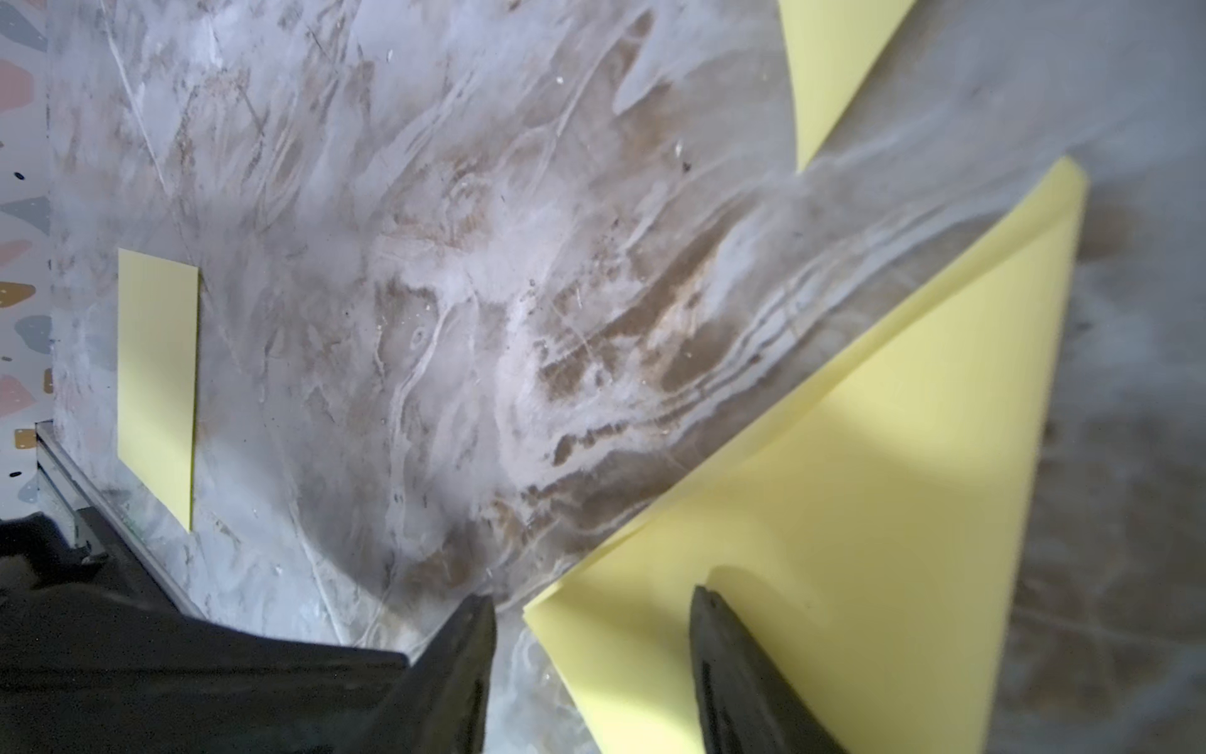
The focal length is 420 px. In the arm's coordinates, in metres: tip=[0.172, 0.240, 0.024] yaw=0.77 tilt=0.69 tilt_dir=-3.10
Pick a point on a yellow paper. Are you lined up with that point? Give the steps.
Yellow paper: pixel (849, 490)
Going straight down, the gripper lands at: (624, 589)
Gap right in the image ≈ 0.048 m
Gap up in the image ≈ 0.030 m
Image right, in the arm's axes = (cos(yaw), sin(yaw)) = (cos(0.77), sin(0.77)) = (0.718, 0.696)
Image up, in the arm's axes = (-sin(yaw), cos(yaw)) = (-0.696, 0.718)
Move = gap right · image right + gap up · image up = 0.048 · (0.718, 0.696) + 0.030 · (-0.696, 0.718) = (0.014, 0.055) m
New position = tip + move = (0.172, 0.240) + (0.014, 0.055) = (0.186, 0.295) m
Length of the move = √(0.014² + 0.055²) = 0.057 m
Lined up (within 0.02 m)? 0.057 ≥ 0.02, so no
